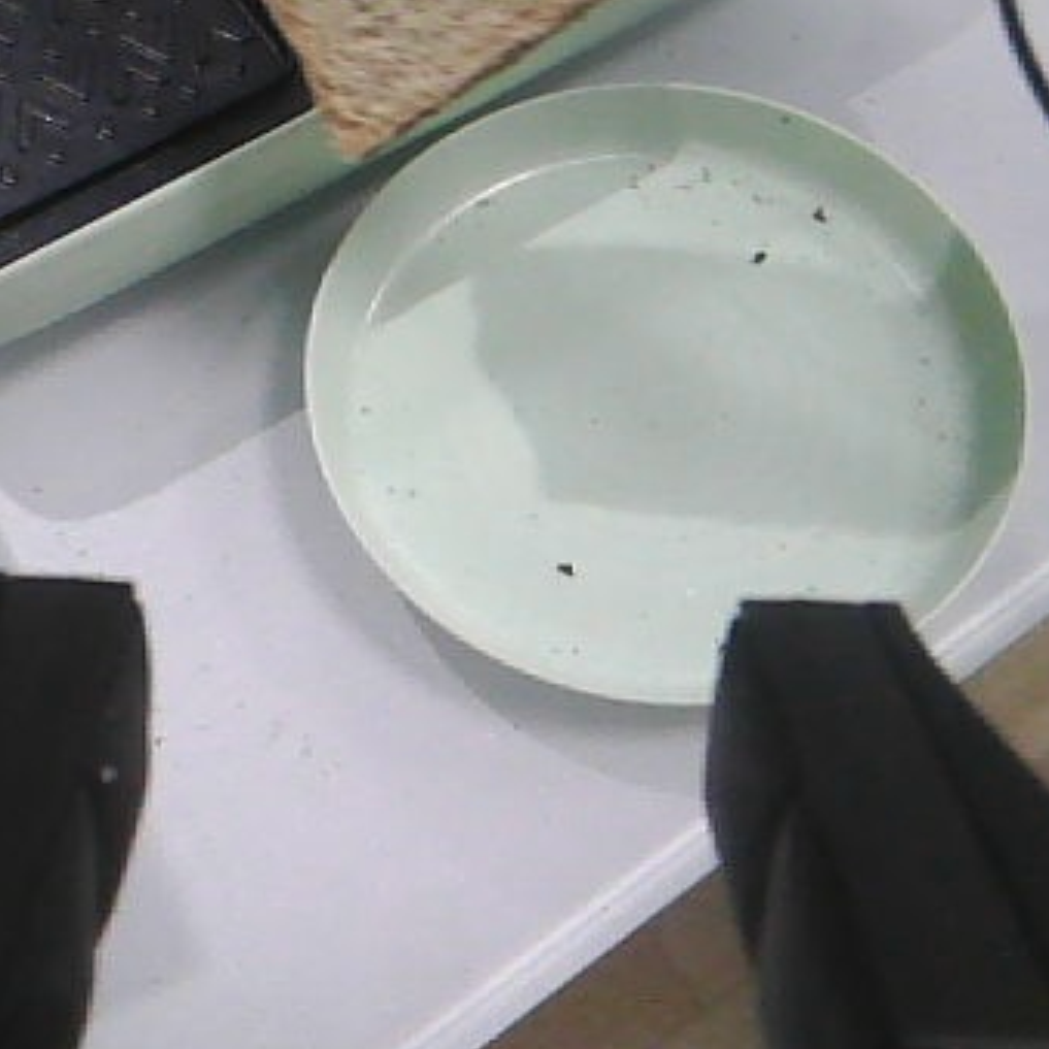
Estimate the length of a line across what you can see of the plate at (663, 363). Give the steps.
Real size ≈ 18.5 cm
Opposite edges: (343, 510), (979, 259)
Size in the image = √((979 - 343)² + (510 - 259)²) = 684 px
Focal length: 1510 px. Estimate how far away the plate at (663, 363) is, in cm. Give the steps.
Distance from the camera = focal length · real size / size in the image = 1510 · 18.5 / 684 = 40.8 cm
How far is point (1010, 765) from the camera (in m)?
0.092
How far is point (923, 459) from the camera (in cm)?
39.7
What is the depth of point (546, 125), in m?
0.443
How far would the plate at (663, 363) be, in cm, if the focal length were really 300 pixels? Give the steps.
Distance from the camera = focal length · real size / size in the image = 300 · 18.5 / 684 = 8.1 cm
